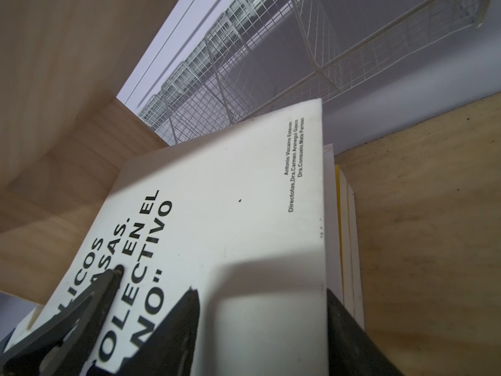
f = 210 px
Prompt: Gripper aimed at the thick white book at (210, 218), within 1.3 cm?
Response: No.

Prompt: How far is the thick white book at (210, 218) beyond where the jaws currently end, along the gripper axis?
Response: 39 mm.

